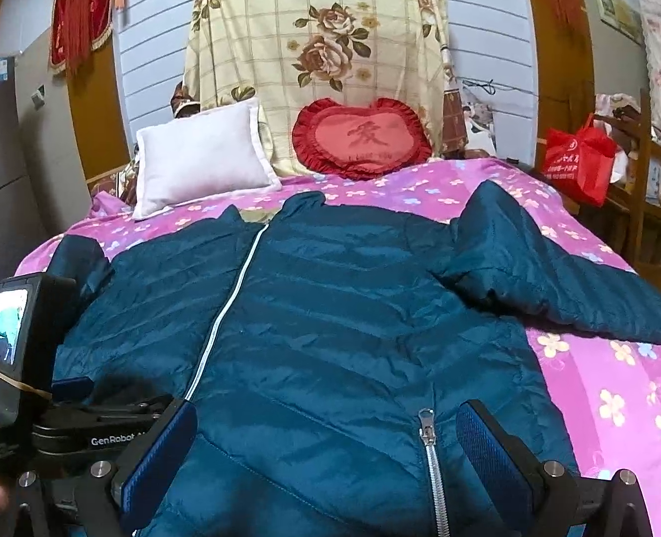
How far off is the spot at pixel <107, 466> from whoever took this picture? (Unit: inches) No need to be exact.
2 in
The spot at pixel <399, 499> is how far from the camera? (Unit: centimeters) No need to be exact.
13 cm
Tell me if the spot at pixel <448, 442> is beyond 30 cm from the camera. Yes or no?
no
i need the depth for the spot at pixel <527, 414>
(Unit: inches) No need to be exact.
6 in
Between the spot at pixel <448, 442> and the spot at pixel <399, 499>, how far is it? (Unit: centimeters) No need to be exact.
5 cm
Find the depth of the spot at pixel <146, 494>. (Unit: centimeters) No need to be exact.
6 cm
